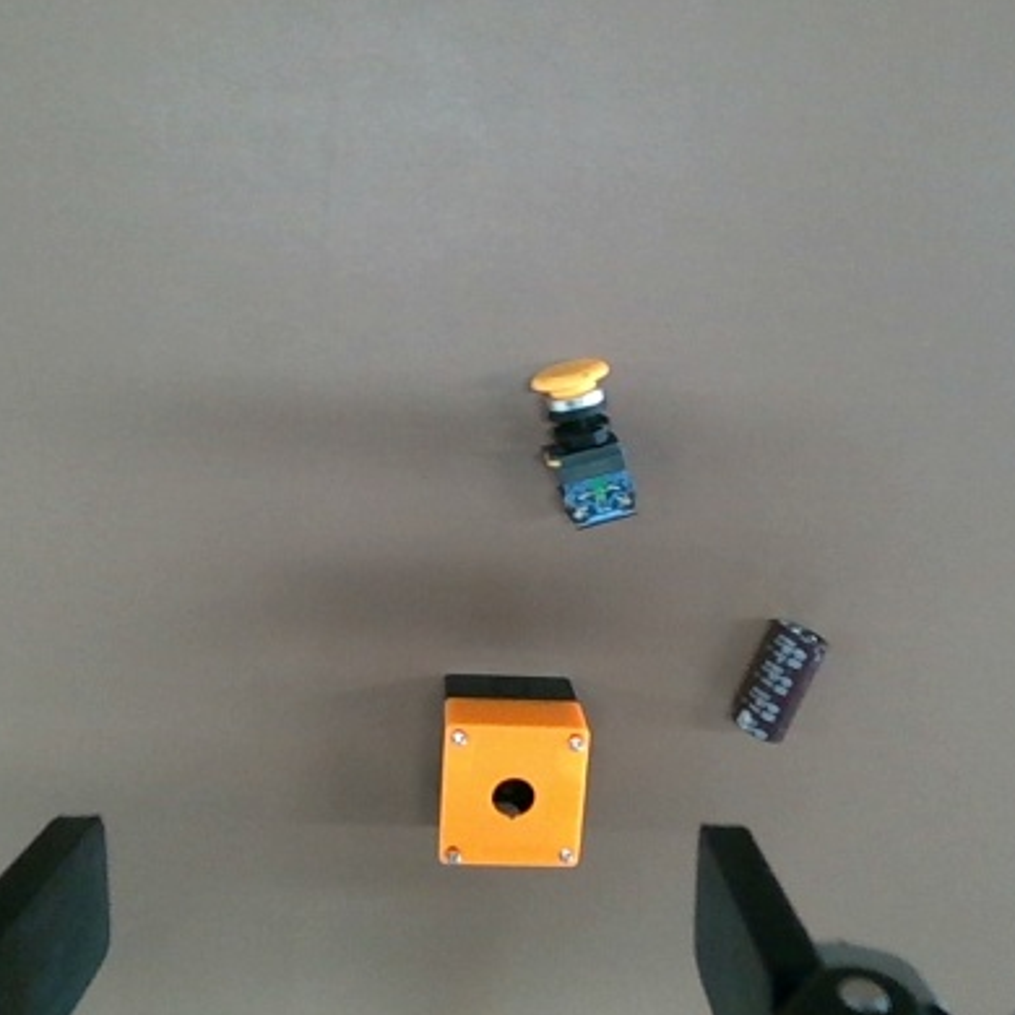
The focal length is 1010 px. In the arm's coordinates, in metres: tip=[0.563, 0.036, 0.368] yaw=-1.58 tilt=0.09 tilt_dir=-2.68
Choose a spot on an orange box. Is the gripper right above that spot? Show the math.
Orange box: pixel (516, 774)
Spot straight below the gripper: (421, 461)
Offset right in the picture ~ 0.044 m
Offset up in the picture ~ -0.149 m
Picture right, in the arm's axes = (cos(yaw), sin(yaw)) = (cos(-1.58), sin(-1.58)) = (-0.009, -1.000)
Picture up, in the arm's axes = (-sin(yaw), cos(yaw)) = (1.000, -0.009)
Move = offset right * picture right + offset up * picture up = 0.044 * (-0.009, -1.000) + (-0.149) * (1.000, -0.009) = (-0.149, -0.043) m
Goal = tip + move = (0.563, 0.036) + (-0.149, -0.043) = (0.414, -0.007) m
Distance to move = sqrt((-0.149)**2 + (-0.043)**2) = 0.155 m
Lined up (within 0.02 m)? 0.155 >= 0.02, so no
